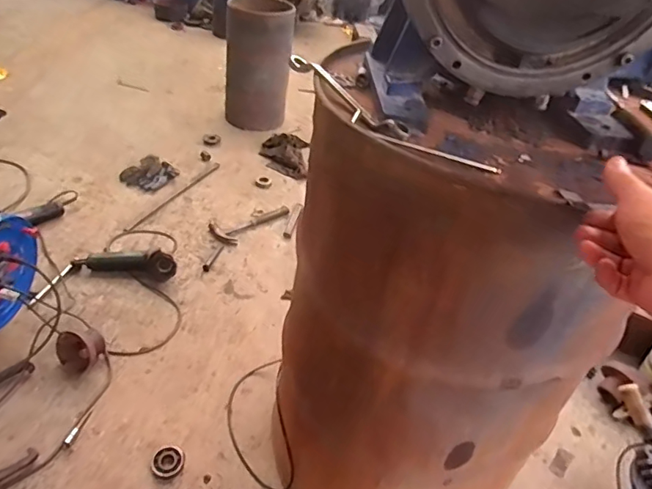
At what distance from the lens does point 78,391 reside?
126.1 cm

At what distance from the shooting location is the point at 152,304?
152.1cm

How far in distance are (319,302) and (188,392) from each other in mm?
659

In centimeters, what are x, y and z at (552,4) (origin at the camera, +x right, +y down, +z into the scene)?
(25.8, -27.6, 58.2)

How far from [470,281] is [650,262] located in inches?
8.60

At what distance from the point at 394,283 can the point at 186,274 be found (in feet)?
3.62

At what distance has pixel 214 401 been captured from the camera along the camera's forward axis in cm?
129.2

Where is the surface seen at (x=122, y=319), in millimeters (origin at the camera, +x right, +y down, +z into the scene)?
(-606, 221, 1464)

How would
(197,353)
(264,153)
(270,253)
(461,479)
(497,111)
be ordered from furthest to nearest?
1. (264,153)
2. (270,253)
3. (197,353)
4. (461,479)
5. (497,111)

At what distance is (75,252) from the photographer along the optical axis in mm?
1651

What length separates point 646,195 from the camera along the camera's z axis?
42.5cm

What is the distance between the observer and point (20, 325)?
141.0 cm

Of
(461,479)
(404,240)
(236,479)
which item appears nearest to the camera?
(404,240)

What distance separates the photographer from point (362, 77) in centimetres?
76.2

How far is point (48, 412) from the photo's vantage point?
1217 millimetres

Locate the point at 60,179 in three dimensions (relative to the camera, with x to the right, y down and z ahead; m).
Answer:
(-1.020, -0.247, 1.851)

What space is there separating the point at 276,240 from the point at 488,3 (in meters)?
1.32

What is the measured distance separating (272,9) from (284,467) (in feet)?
5.92

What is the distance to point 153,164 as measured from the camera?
2.01m

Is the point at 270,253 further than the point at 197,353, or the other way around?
the point at 270,253

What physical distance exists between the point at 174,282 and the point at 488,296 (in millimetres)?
1174

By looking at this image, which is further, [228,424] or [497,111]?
[228,424]

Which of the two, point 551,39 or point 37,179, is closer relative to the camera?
point 551,39
